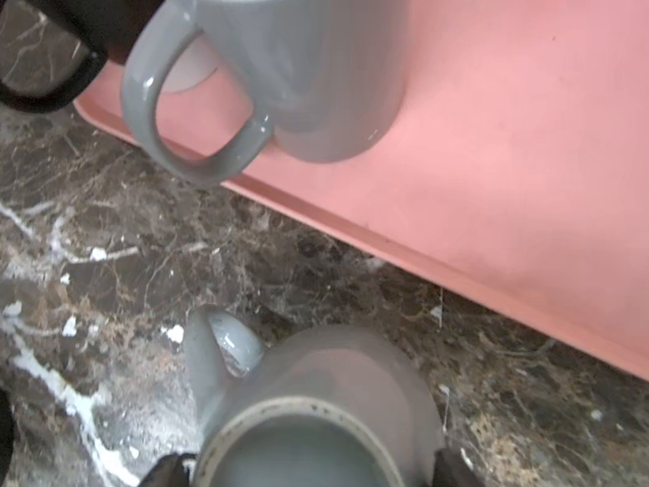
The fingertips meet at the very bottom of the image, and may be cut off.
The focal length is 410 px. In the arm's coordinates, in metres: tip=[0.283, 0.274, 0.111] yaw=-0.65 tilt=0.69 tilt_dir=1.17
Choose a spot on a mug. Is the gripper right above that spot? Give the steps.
Mug: pixel (320, 425)
Where the gripper would land: (305, 474)
Offset right in the picture ≈ 0.004 m
Offset up in the picture ≈ 0.011 m
Picture right, in the arm's axes = (cos(yaw), sin(yaw)) = (cos(-0.65), sin(-0.65)) = (0.796, -0.605)
Picture up, in the arm's axes = (-sin(yaw), cos(yaw)) = (0.605, 0.796)
Move = offset right × picture right + offset up × picture up = 0.004 × (0.796, -0.605) + 0.011 × (0.605, 0.796) = (0.010, 0.006) m
Target = tip + move = (0.283, 0.274) + (0.010, 0.006) = (0.293, 0.280) m
Length of the move = √(0.010² + 0.006²) = 0.012 m
Lined up (within 0.02 m)? 0.012 < 0.02, so yes
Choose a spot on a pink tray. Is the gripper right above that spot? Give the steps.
Pink tray: pixel (632, 170)
Where the gripper would land: (305, 474)
Offset right in the picture ≈ 0.127 m
Offset up in the picture ≈ 0.094 m
Picture right, in the arm's axes = (cos(yaw), sin(yaw)) = (cos(-0.65), sin(-0.65)) = (0.796, -0.605)
Picture up, in the arm's axes = (-sin(yaw), cos(yaw)) = (0.605, 0.796)
Move = offset right × picture right + offset up × picture up = 0.127 × (0.796, -0.605) + 0.094 × (0.605, 0.796) = (0.158, -0.002) m
Target = tip + move = (0.283, 0.274) + (0.158, -0.002) = (0.441, 0.272) m
Length of the move = √(0.158² + (-0.002)²) = 0.158 m
Lined up (within 0.02 m)? 0.158 ≥ 0.02, so no
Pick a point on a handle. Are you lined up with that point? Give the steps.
Handle: pixel (173, 29)
Where the gripper would land: (305, 474)
Offset right in the picture ≈ -0.036 m
Offset up in the picture ≈ 0.107 m
Picture right, in the arm's axes = (cos(yaw), sin(yaw)) = (cos(-0.65), sin(-0.65)) = (0.796, -0.605)
Picture up, in the arm's axes = (-sin(yaw), cos(yaw)) = (0.605, 0.796)
Move = offset right × picture right + offset up × picture up = -0.036 × (0.796, -0.605) + 0.107 × (0.605, 0.796) = (0.036, 0.107) m
Target = tip + move = (0.283, 0.274) + (0.036, 0.107) = (0.319, 0.381) m
Length of the move = √(0.036² + 0.107²) = 0.113 m
Lined up (within 0.02 m)? 0.113 ≥ 0.02, so no
